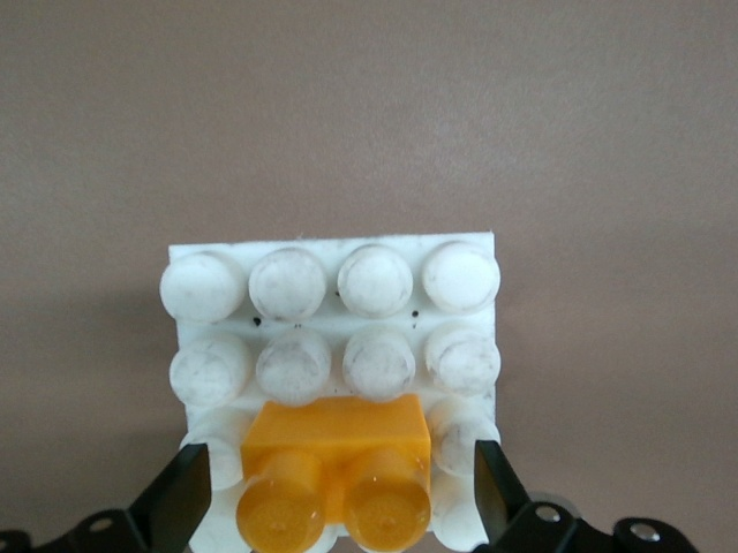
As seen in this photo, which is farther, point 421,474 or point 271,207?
point 271,207

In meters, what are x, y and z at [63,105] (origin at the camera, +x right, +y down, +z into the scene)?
(-0.118, -0.067, 0.169)

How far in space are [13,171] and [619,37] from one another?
240 mm

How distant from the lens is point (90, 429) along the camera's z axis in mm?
186

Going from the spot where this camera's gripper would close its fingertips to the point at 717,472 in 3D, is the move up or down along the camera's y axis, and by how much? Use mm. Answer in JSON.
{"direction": "down", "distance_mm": 23}

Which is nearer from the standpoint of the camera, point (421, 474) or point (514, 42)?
point (421, 474)

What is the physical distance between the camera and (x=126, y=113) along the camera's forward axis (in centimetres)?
17.0

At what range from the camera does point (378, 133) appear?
17.3cm

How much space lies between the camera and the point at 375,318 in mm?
164

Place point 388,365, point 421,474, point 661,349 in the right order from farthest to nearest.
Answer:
1. point 661,349
2. point 388,365
3. point 421,474

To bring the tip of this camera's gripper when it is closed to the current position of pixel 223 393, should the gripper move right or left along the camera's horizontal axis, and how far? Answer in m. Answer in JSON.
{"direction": "left", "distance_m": 0.044}

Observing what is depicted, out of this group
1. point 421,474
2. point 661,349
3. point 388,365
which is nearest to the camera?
point 421,474

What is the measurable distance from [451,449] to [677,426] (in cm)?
10.6

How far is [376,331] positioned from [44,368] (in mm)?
138

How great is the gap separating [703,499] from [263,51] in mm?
266

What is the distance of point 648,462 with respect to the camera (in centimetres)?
19.5

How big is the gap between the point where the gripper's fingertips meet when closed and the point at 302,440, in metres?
0.025

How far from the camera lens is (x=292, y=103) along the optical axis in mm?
171

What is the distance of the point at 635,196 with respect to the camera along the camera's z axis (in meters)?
0.179

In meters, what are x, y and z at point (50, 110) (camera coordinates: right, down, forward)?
(-0.123, -0.065, 0.169)

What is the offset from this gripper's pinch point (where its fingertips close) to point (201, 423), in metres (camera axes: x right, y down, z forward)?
(-0.055, -0.008, 0.006)

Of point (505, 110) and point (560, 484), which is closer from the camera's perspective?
point (505, 110)

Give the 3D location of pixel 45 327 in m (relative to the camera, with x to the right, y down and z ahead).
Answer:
(-0.133, 0.019, 0.180)

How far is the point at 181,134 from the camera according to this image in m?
0.171

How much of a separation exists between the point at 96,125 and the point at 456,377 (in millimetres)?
167

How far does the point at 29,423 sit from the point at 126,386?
0.144 feet

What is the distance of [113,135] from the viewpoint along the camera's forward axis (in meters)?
0.171
